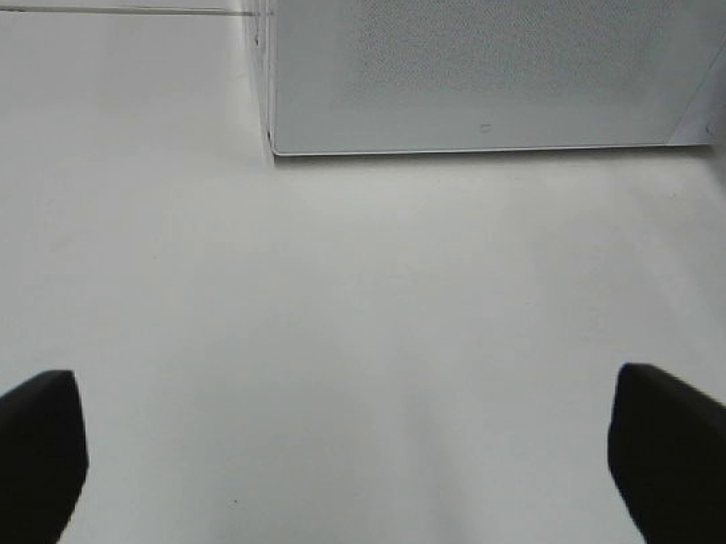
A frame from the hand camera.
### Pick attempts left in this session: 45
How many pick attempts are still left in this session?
45 pick attempts

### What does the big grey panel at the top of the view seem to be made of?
It seems to be made of metal with a fine speckled or mesh-like texture.

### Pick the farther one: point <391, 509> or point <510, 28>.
point <510, 28>

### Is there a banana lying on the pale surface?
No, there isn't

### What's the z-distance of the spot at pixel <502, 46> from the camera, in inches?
18.0

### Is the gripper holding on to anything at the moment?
Nothing, it's empty

